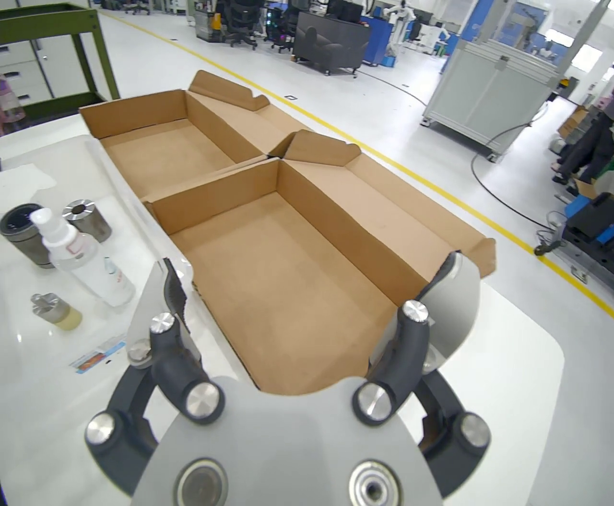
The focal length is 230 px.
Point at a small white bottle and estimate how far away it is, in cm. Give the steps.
Pixel: (75, 253)
Opposite edges: (68, 273), (93, 238)
Span in the image = sqrt((93 - 68)**2 + (273 - 238)**2) = 43 px
True span ~ 3.9 cm
Distance from the camera = focal length * true span / span in the image = 230 * 3.9 / 43 = 20.9 cm
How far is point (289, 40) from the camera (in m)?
3.762
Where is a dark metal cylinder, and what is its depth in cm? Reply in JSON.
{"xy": [82, 213], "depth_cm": 28.6}
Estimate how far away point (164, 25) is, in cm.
388.6
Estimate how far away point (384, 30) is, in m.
3.696
